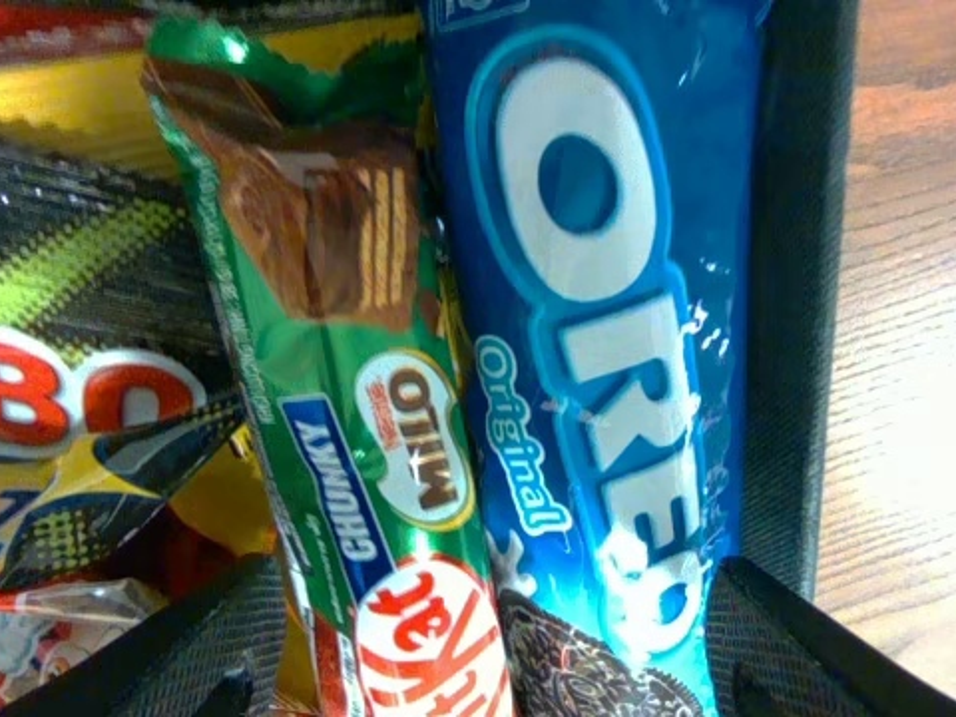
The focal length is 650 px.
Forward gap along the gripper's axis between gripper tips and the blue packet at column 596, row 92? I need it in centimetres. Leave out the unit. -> 1.2
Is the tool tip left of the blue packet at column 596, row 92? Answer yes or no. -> Yes.
